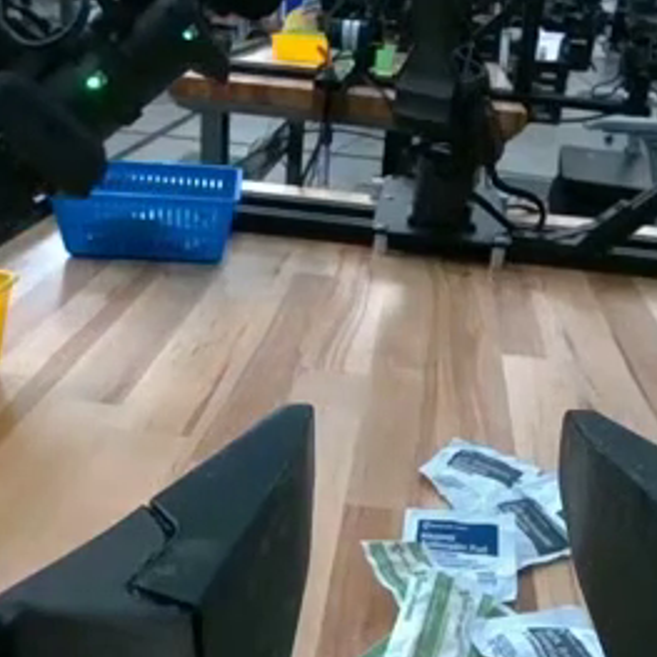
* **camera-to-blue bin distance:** 66 cm
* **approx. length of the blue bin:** 14 cm
